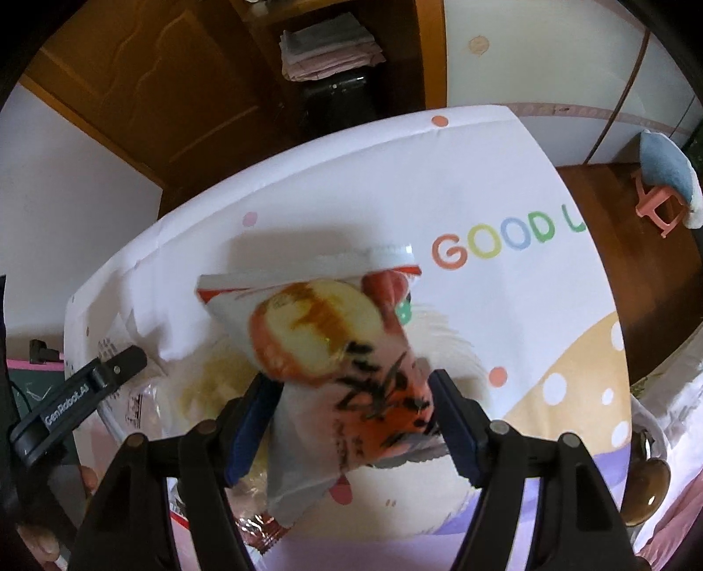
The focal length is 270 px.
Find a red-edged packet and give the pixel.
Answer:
(259, 529)

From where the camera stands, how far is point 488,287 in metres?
0.13

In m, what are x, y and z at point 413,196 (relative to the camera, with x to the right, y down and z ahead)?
(0.036, -0.062, 0.146)

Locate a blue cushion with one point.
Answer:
[664, 176]

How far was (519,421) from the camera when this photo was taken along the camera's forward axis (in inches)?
4.27

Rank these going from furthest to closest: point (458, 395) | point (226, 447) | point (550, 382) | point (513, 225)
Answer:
point (513, 225)
point (550, 382)
point (458, 395)
point (226, 447)

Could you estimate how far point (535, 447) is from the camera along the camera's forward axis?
64 mm

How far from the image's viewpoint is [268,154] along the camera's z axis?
1.08 m

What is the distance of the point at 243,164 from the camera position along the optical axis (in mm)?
1110

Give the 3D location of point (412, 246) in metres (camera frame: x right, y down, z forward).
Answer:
(0.032, -0.030, 0.140)

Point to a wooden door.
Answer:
[145, 79]

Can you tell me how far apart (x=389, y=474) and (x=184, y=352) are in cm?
15.6

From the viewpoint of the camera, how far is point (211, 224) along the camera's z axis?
180mm

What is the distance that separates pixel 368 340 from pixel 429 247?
79 mm

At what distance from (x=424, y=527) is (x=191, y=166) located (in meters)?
1.55

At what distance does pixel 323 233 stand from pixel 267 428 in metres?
0.11

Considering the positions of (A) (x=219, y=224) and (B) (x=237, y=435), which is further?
(A) (x=219, y=224)

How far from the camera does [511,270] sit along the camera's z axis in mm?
125

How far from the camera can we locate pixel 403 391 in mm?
79

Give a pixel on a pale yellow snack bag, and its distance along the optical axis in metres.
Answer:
(211, 387), 0.120 metres

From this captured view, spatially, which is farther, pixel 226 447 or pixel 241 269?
pixel 241 269
